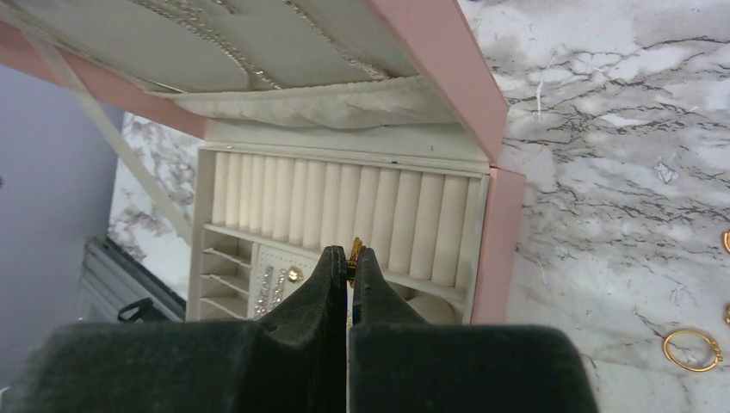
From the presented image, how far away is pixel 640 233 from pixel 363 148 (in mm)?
163

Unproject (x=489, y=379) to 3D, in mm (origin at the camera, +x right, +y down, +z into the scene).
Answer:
(10, 14, 30)

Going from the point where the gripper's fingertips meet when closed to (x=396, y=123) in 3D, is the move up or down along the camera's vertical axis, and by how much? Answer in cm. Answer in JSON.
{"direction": "up", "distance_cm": 6.2}

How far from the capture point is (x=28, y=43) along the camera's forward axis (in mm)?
196

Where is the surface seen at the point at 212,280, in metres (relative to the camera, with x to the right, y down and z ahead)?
(-0.124, 0.057, 0.299)

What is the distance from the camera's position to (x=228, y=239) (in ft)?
0.961

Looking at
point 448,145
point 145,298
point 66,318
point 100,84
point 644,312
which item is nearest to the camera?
point 448,145

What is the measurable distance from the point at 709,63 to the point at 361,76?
0.184 meters

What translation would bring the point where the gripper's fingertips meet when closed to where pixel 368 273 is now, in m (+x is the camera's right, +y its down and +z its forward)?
(0.006, 0.000, -0.038)

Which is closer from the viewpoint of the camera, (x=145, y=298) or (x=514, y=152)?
(x=514, y=152)

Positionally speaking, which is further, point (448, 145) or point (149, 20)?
point (448, 145)

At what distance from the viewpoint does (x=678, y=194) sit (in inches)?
7.79

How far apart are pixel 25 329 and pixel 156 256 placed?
0.283 meters

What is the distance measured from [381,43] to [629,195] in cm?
17.4

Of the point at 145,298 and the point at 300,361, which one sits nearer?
the point at 300,361

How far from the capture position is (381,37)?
12.1 centimetres

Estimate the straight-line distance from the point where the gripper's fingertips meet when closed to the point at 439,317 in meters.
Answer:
0.069

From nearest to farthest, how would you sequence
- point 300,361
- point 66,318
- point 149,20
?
point 300,361, point 149,20, point 66,318

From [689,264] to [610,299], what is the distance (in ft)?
0.138

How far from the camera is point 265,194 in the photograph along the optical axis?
271mm

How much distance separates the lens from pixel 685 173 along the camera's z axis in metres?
0.196

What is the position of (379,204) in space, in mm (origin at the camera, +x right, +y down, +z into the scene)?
(7, -3, 220)

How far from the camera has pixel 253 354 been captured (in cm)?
3.5

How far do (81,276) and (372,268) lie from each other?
26.80 inches

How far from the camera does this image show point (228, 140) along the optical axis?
0.276 metres

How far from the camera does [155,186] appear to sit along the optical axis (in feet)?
0.863

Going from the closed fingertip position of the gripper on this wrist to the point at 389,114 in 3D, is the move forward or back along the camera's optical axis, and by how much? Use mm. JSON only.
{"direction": "forward", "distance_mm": 20}
